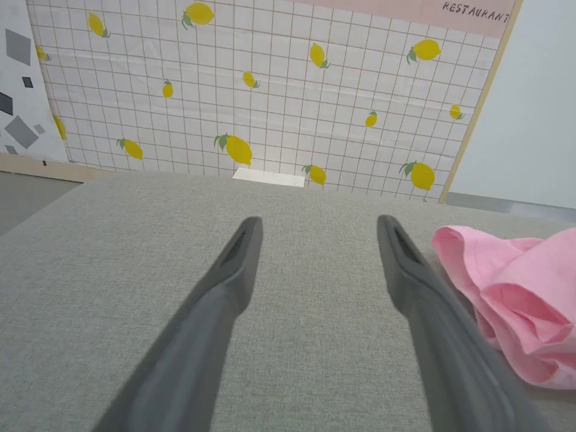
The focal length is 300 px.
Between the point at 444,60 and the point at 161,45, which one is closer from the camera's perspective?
the point at 444,60

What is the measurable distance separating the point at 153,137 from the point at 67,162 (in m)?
0.355

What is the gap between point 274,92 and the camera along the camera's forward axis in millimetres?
823

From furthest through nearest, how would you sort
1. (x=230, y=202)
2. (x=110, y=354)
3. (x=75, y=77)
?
1. (x=75, y=77)
2. (x=230, y=202)
3. (x=110, y=354)

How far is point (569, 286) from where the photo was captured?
0.210 m

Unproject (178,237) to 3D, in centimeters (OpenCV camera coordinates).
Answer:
(-11.2, 2.2, 30.9)

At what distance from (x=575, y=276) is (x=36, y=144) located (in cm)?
136.8

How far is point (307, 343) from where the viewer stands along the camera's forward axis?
0.707 ft

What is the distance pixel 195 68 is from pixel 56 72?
0.424 meters

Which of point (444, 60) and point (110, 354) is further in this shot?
point (444, 60)

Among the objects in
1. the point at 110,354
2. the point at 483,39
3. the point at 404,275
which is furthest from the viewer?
the point at 483,39

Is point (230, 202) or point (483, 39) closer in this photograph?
point (230, 202)

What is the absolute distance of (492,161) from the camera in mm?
1005

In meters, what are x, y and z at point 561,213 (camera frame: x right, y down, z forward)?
(1.106, -0.007, 1.085)

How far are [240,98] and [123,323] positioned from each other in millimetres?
750

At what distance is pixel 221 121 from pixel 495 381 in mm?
924

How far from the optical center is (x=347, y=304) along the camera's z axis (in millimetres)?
246

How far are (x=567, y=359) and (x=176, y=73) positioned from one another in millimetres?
956

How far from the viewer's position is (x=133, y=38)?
784 mm

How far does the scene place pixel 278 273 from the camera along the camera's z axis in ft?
0.896

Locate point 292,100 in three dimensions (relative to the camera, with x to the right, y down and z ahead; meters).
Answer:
(0.013, -0.334, 0.831)

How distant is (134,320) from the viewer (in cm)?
22.6

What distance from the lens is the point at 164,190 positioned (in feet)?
1.300
